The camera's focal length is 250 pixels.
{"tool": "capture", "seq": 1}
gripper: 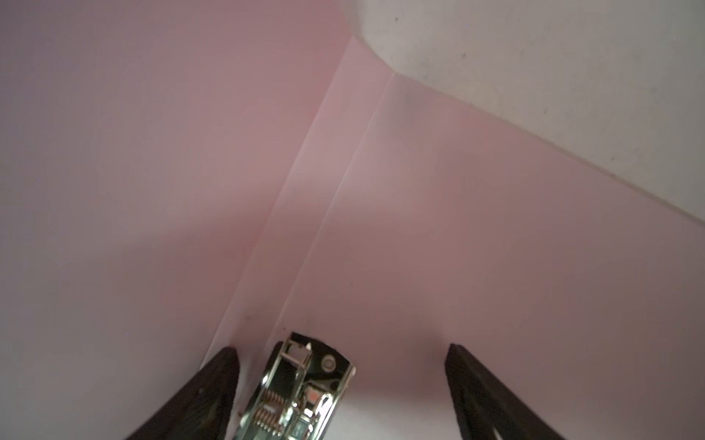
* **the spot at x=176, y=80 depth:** 9 cm.
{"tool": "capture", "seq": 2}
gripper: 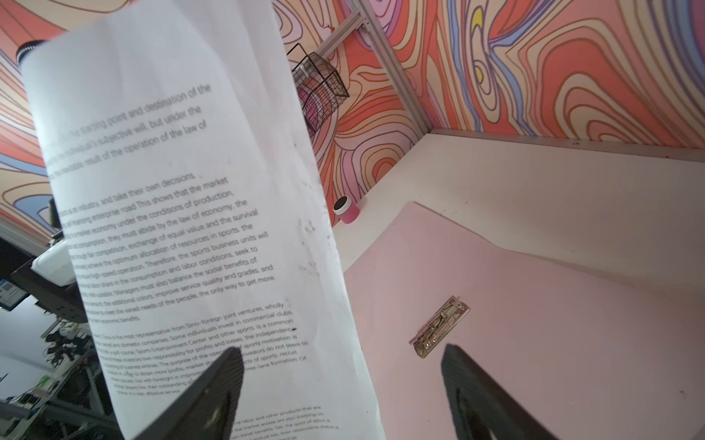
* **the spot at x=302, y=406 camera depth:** 15 cm.
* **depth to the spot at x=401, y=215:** 61 cm.
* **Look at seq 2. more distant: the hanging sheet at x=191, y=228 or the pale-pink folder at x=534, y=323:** The pale-pink folder.
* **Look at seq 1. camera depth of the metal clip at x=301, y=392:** 9 cm.
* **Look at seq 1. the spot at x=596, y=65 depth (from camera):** 10 cm.
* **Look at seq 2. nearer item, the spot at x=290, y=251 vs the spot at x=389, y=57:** The spot at x=290, y=251.
